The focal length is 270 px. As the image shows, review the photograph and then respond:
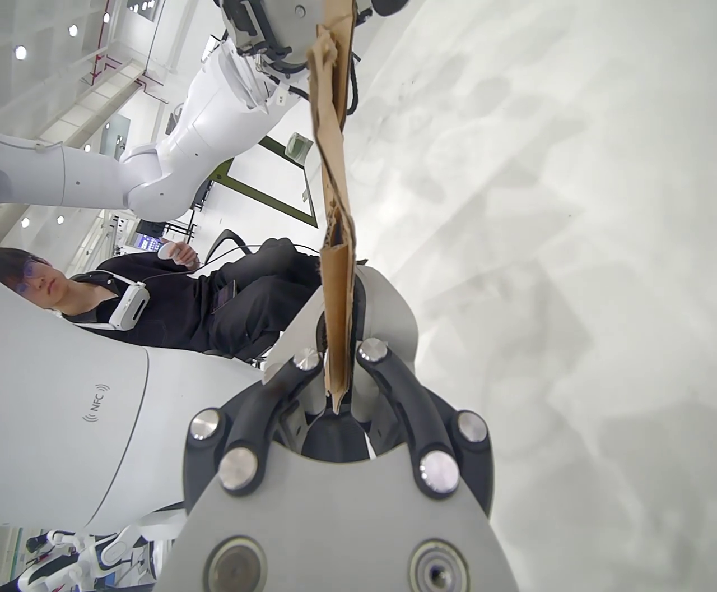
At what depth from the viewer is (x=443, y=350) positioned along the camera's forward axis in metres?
0.23

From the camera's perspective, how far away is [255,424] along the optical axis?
2.59 inches

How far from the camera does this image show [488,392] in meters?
0.19

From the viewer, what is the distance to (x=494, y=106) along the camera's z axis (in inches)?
9.17

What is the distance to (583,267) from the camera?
156mm

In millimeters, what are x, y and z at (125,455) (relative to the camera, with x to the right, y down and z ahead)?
(-221, 172, 257)

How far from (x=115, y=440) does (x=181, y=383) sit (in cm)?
8.6

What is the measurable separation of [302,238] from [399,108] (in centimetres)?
170.2

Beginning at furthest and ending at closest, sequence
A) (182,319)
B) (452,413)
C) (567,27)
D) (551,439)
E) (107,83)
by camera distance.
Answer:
(107,83) > (182,319) > (567,27) > (551,439) > (452,413)

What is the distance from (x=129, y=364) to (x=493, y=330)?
0.39 meters

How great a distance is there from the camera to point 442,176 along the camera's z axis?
270 millimetres

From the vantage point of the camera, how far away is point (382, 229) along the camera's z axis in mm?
333

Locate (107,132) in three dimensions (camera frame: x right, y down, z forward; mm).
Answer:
(-4770, -3110, 5088)

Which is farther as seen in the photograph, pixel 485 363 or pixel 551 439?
pixel 485 363

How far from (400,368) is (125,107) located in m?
7.73

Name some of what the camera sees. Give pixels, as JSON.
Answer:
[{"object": "cardboard", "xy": [335, 223]}]

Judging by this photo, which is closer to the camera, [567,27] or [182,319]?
[567,27]

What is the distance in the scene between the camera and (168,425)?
293mm
